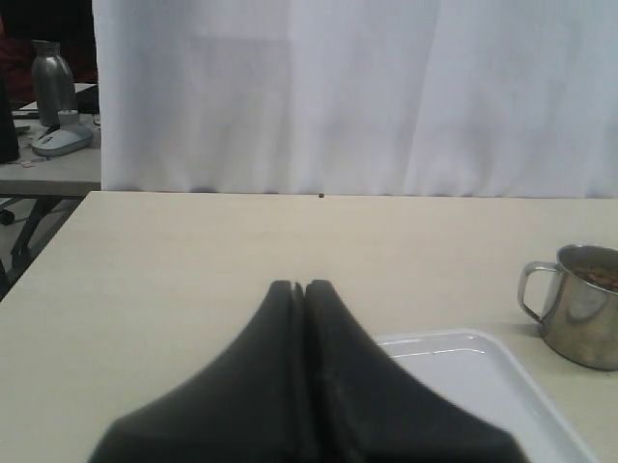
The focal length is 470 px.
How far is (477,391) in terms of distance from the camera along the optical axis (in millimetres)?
376

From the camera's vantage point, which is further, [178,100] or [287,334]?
[178,100]

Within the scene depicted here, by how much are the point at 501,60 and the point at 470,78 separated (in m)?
0.044

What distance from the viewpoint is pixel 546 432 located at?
0.342m

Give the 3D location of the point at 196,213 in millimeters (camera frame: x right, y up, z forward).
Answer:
(-147, -5, 632)

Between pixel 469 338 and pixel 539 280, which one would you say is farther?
pixel 539 280

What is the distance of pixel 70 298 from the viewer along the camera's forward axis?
45.9cm

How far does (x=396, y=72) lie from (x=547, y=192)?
30.9 centimetres

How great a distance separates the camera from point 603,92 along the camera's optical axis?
66.3 centimetres

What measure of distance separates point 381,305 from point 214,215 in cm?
26.9

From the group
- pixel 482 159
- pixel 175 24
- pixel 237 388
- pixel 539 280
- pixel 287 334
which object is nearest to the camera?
pixel 237 388

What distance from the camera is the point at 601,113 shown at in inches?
26.64

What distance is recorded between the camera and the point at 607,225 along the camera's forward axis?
65.7cm

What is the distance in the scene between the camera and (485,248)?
584 millimetres

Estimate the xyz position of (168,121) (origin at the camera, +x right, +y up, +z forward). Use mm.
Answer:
(-185, 119, 637)

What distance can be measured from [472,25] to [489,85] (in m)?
0.084

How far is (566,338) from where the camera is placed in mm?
411

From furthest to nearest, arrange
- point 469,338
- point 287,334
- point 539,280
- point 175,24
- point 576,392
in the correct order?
point 175,24
point 539,280
point 469,338
point 576,392
point 287,334

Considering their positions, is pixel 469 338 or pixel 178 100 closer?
pixel 469 338

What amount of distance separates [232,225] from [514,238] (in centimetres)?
36.1

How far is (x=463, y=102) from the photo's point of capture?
2.145 ft

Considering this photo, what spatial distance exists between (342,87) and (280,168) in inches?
5.59

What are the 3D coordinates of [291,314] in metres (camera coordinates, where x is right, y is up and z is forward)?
(-0.003, -0.021, 0.096)
